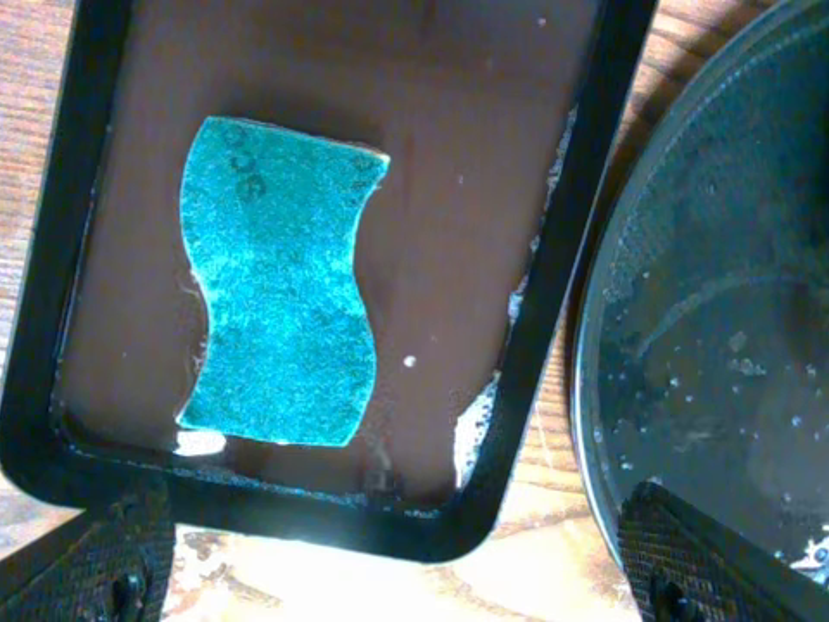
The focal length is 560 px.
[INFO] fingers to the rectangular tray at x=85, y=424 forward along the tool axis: 11.0 cm
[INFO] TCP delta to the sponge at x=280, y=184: 4.5 cm left / 2.1 cm up / 14.7 cm forward
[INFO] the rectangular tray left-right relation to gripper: left
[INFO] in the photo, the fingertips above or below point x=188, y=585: above
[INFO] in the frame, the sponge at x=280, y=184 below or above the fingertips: above
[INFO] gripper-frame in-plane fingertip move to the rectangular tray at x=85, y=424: 12.5 cm left / 6.7 cm down
